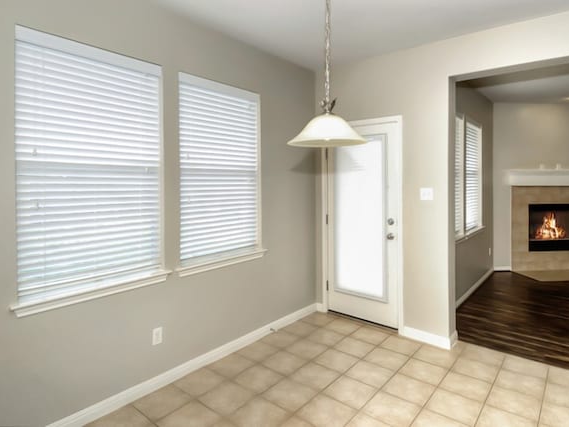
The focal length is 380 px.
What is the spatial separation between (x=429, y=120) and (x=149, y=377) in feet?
10.1

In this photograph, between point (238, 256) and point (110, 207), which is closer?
point (110, 207)

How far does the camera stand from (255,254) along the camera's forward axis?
3.46 m

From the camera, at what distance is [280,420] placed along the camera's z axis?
91.4 inches

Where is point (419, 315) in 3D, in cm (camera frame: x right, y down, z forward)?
(126, 95, 350)

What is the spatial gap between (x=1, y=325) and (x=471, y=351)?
133 inches

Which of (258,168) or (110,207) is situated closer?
(110,207)

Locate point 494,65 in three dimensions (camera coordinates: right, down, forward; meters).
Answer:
(1.68, -1.19, 3.01)

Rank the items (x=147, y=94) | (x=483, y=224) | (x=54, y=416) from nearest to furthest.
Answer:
(x=54, y=416) → (x=147, y=94) → (x=483, y=224)

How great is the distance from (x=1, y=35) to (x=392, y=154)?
119 inches

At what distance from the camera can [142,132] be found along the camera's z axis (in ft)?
8.42

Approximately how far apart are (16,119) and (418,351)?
333 cm

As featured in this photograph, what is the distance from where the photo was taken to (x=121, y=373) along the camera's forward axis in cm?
248

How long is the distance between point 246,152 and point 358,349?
6.55ft

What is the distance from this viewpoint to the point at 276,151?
3.64 m

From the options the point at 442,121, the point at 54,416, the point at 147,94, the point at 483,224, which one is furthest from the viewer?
the point at 483,224

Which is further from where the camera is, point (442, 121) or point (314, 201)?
point (314, 201)

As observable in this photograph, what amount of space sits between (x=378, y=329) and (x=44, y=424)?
280cm

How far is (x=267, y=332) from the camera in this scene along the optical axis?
3.61 meters

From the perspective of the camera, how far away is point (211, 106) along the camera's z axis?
3041 mm

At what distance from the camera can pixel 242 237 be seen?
132 inches

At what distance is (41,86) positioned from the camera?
2.09 meters

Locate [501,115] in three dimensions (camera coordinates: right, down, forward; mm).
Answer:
(3473, -1569, 6010)
